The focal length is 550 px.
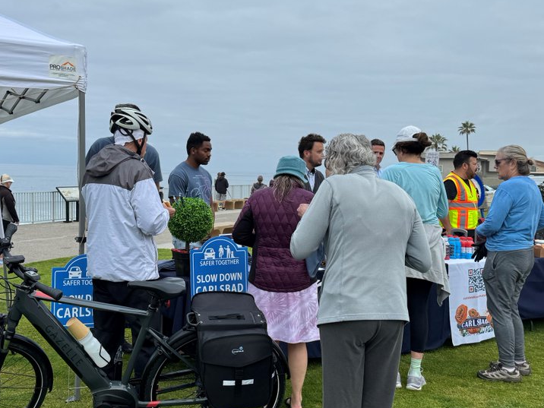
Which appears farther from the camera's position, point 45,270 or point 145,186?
point 45,270

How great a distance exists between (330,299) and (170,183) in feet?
9.17

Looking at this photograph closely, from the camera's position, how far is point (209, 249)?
14.2 ft

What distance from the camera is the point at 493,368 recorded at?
4.76 meters

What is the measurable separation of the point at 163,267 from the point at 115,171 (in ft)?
4.54

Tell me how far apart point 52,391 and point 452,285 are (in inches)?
146

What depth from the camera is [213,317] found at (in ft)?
9.99

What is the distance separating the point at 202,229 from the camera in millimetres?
3961

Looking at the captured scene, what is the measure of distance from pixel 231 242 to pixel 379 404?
7.21 ft

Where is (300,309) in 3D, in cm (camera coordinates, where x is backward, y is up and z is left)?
(-368, -70, -18)

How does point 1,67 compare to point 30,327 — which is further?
point 30,327

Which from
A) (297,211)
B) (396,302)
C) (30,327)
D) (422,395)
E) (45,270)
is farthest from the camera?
(45,270)

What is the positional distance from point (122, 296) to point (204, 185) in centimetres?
198

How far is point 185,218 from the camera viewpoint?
3.90 meters

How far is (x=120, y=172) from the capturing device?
10.3 ft

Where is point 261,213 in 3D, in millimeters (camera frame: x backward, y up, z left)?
(-3581, -60, 74)

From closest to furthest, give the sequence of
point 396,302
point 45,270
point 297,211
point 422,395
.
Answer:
point 396,302
point 297,211
point 422,395
point 45,270

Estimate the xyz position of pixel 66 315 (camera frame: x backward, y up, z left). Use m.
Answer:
(-3.75, -0.80, 1.46)

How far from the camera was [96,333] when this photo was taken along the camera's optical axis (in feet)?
10.8

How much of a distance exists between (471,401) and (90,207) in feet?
10.1

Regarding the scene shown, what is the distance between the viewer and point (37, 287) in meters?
2.88

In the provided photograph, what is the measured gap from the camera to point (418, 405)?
13.4ft

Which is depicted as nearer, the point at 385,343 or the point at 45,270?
the point at 385,343
